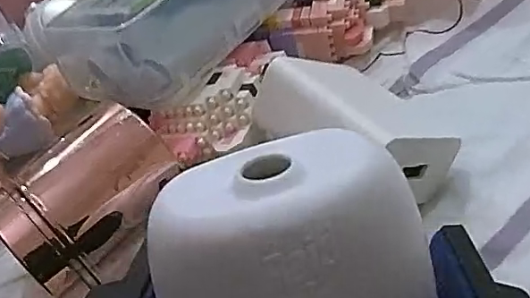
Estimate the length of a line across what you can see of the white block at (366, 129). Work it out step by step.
Actual size ≈ 6.1 cm
Endpoints: (258, 83), (452, 166)
Apparent size = √((452 − 258)² + (166 − 83)²) = 211 px
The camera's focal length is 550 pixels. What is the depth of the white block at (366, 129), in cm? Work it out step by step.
Distance from the camera = focal length × actual size ÷ apparent size = 550 × 6.1 ÷ 211 = 15.9 cm
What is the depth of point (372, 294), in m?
0.087
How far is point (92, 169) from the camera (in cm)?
13.9
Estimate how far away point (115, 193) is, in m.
0.139
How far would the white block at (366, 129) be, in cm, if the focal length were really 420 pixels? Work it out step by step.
Distance from the camera = focal length × actual size ÷ apparent size = 420 × 6.1 ÷ 211 = 12.1 cm
